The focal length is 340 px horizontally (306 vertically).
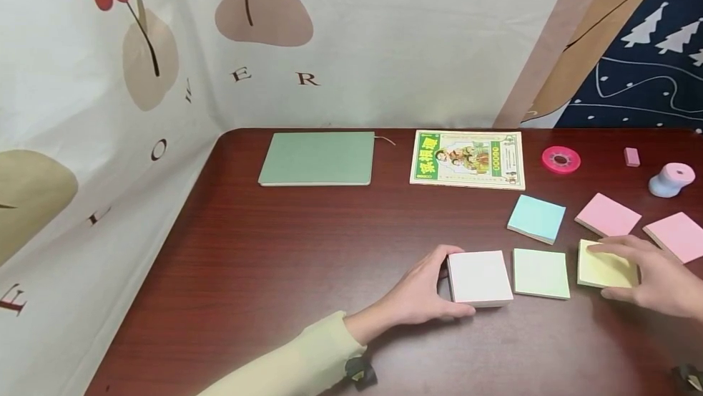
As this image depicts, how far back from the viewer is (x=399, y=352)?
0.453 meters

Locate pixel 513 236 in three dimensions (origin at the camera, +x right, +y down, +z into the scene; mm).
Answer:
(263, 70, 517)

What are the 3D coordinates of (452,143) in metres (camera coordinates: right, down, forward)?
(0.199, -0.120, 0.647)

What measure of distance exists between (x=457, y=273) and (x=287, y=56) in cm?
47.2

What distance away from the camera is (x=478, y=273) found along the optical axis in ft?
1.446

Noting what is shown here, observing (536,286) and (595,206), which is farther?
(595,206)

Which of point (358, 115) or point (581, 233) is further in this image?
point (358, 115)

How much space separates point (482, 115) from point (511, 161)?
0.398ft

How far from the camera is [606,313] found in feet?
1.419

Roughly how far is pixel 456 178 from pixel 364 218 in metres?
0.188

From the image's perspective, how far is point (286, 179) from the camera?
0.651m

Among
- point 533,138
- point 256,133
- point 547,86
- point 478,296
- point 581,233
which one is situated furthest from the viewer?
point 256,133

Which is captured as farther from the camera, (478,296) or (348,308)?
(348,308)

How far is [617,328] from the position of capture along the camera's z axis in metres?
0.420

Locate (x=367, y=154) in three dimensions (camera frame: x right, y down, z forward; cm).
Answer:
(3.2, -9.5, 66.6)

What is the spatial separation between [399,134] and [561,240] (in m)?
0.376

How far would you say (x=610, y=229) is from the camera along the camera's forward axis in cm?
48.4

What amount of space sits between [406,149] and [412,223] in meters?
0.181

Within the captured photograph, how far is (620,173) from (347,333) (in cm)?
56.4

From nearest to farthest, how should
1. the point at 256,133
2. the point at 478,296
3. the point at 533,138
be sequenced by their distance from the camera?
the point at 478,296, the point at 533,138, the point at 256,133

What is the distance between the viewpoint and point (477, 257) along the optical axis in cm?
45.4

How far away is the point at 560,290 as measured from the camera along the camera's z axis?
1.479 feet

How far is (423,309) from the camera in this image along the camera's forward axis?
40.7cm
